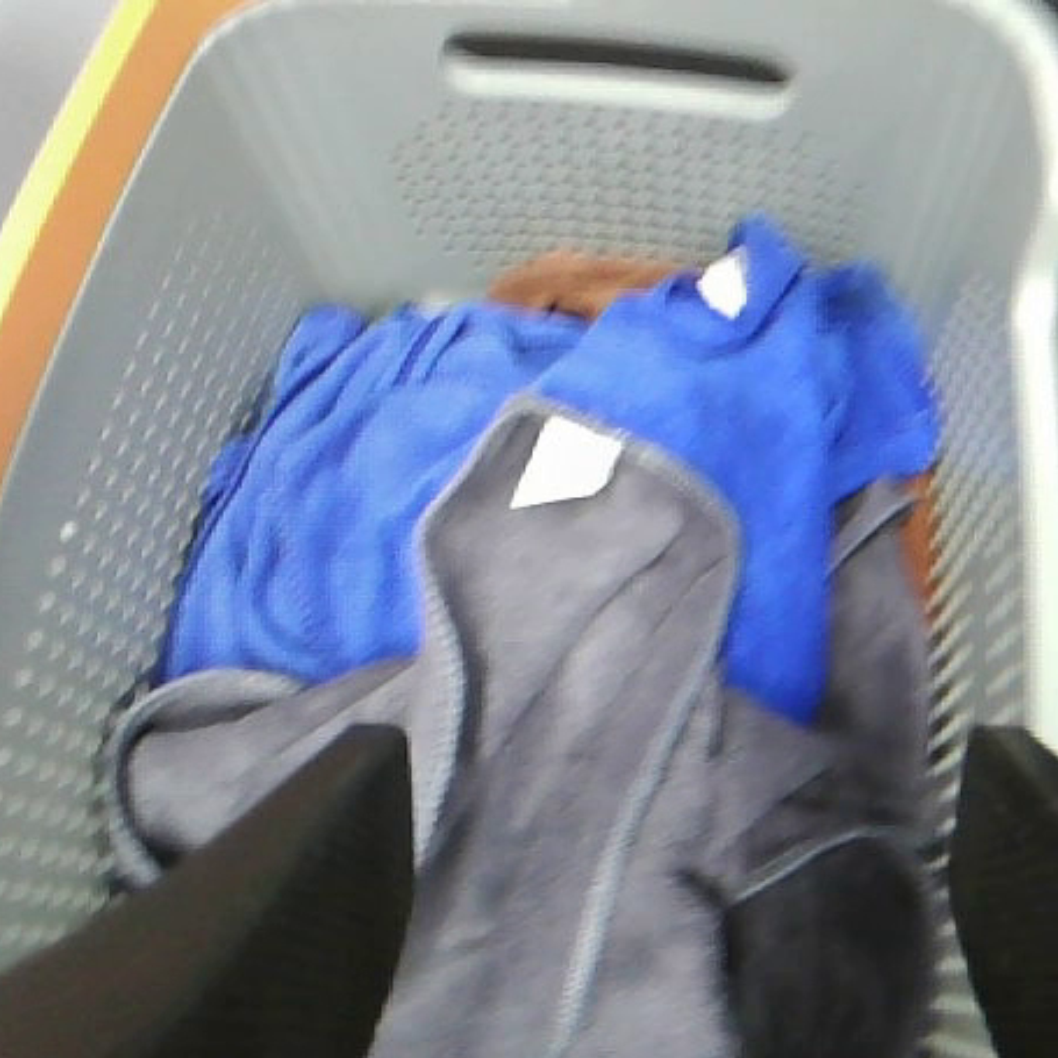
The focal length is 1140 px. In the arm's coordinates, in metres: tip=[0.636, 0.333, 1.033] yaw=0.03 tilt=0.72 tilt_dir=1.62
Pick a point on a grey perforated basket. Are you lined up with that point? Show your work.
Grey perforated basket: pixel (994, 280)
Spot straight below the gripper: (675, 889)
Offset right in the picture ≈ 0.091 m
Offset up in the picture ≈ 0.170 m
Picture right, in the arm's axes = (cos(yaw), sin(yaw)) = (cos(0.03), sin(0.03)) = (1.000, 0.030)
Picture up, in the arm's axes = (-sin(yaw), cos(yaw)) = (-0.030, 1.000)
Move = offset right · picture right + offset up · picture up = 0.091 · (1.000, 0.030) + 0.170 · (-0.030, 1.000) = (0.086, 0.173) m
New position = tip + move = (0.636, 0.333) + (0.086, 0.173) = (0.722, 0.506) m
Distance to move = √(0.086² + 0.173²) = 0.193 m
Lined up (within 0.02 m)? 0.193 ≥ 0.02, so no
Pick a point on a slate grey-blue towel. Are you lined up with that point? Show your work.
Slate grey-blue towel: pixel (608, 817)
Spot straight below the gripper: (675, 889)
Offset right in the picture ≈ -0.018 m
Offset up in the picture ≈ 0.019 m
Picture right, in the arm's axes = (cos(yaw), sin(yaw)) = (cos(0.03), sin(0.03)) = (1.000, 0.030)
Picture up, in the arm's axes = (-sin(yaw), cos(yaw)) = (-0.030, 1.000)
Move = offset right · picture right + offset up · picture up = -0.018 · (1.000, 0.030) + 0.019 · (-0.030, 1.000) = (-0.019, 0.018) m
New position = tip + move = (0.636, 0.333) + (-0.019, 0.018) = (0.617, 0.351) m
Distance to move = √((-0.019)² + 0.018²) = 0.026 m
Lined up (within 0.02 m)? 0.026 ≥ 0.02, so no
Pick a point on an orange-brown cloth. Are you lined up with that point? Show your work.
Orange-brown cloth: pixel (577, 280)
Spot straight below the gripper: (675, 889)
Offset right in the picture ≈ -0.042 m
Offset up in the picture ≈ 0.231 m
Picture right, in the arm's axes = (cos(yaw), sin(yaw)) = (cos(0.03), sin(0.03)) = (1.000, 0.030)
Picture up, in the arm's axes = (-sin(yaw), cos(yaw)) = (-0.030, 1.000)
Move = offset right · picture right + offset up · picture up = -0.042 · (1.000, 0.030) + 0.231 · (-0.030, 1.000) = (-0.049, 0.230) m
New position = tip + move = (0.636, 0.333) + (-0.049, 0.230) = (0.587, 0.563) m
Distance to move = √((-0.049)² + 0.230²) = 0.235 m
Lined up (within 0.02 m)? 0.235 ≥ 0.02, so no
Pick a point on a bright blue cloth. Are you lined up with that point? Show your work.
Bright blue cloth: pixel (715, 408)
Spot straight below the gripper: (675, 889)
Offset right in the picture ≈ 0.011 m
Offset up in the picture ≈ 0.158 m
Picture right, in the arm's axes = (cos(yaw), sin(yaw)) = (cos(0.03), sin(0.03)) = (1.000, 0.030)
Picture up, in the arm's axes = (-sin(yaw), cos(yaw)) = (-0.030, 1.000)
Move = offset right · picture right + offset up · picture up = 0.011 · (1.000, 0.030) + 0.158 · (-0.030, 1.000) = (0.006, 0.158) m
New position = tip + move = (0.636, 0.333) + (0.006, 0.158) = (0.642, 0.491) m
Distance to move = √(0.006² + 0.158²) = 0.158 m
Lined up (within 0.02 m)? 0.158 ≥ 0.02, so no
